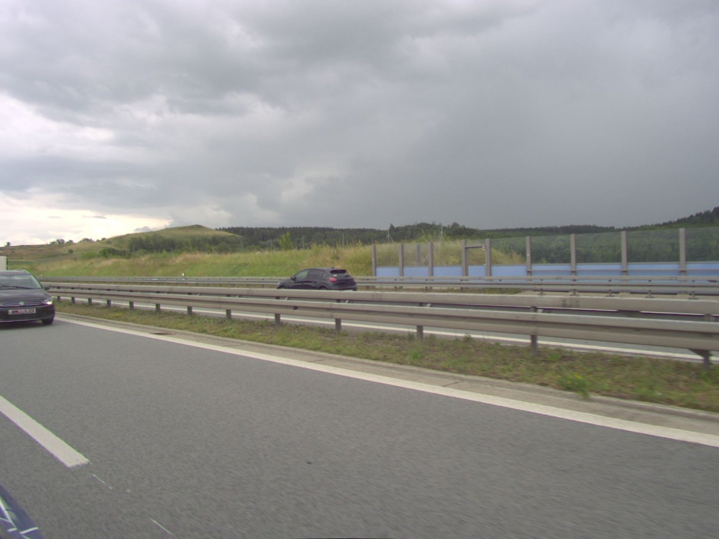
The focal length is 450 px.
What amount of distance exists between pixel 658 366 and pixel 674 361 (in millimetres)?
505

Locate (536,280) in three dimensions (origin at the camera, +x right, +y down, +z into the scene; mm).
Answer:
(7805, 447, 19956)

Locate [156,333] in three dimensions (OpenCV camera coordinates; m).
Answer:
(-5.29, 1.62, 11.57)

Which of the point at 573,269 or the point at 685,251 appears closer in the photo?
the point at 685,251

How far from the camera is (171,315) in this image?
1417 centimetres

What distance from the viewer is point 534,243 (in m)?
21.1

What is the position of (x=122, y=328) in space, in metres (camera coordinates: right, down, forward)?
(-6.85, 1.65, 12.75)

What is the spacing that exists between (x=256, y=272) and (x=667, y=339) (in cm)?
3509

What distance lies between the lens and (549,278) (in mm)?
19613

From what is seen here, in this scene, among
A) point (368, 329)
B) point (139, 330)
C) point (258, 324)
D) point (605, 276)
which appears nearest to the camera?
point (368, 329)

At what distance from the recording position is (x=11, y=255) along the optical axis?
57.7 metres

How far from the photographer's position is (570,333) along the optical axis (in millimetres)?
6042

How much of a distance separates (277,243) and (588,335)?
47.3 meters

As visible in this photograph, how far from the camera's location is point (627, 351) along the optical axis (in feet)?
22.9

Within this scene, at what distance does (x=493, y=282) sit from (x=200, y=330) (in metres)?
15.5

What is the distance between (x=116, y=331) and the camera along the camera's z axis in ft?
38.4

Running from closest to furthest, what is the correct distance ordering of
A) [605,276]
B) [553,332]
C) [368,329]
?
[553,332] < [368,329] < [605,276]

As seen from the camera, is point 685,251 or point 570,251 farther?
point 570,251

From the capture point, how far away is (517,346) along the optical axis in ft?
24.1

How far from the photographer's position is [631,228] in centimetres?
1862

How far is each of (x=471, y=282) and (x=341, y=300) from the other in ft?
50.8

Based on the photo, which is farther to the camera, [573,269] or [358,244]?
[358,244]

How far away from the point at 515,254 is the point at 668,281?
372 inches
